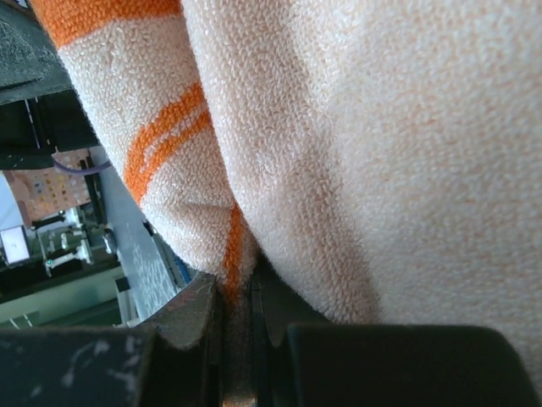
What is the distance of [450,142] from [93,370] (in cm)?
6.9

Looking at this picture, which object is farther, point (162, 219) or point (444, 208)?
point (162, 219)

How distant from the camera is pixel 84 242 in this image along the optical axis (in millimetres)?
2827

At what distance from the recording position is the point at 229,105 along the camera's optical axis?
3.63 inches

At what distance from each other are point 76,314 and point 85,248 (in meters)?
1.879

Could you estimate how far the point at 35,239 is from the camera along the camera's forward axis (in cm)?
297.1

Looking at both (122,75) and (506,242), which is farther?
(122,75)

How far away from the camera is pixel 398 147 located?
0.259ft

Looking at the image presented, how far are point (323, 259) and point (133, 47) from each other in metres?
0.076

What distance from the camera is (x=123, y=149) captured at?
10.6cm

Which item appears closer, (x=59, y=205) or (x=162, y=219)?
(x=162, y=219)

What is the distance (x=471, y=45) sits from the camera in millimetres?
65

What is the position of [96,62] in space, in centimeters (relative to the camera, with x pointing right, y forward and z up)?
(-4.8, 9.7, 3.8)

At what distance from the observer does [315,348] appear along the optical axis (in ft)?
0.108

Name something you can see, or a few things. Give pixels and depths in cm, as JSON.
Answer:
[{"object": "orange-trimmed cloth", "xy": [402, 152], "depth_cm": 7.8}]

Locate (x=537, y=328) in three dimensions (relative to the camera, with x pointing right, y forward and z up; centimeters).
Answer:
(4.9, 6.9, -2.3)

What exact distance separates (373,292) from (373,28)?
0.063m

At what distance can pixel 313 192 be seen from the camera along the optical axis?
9.4cm
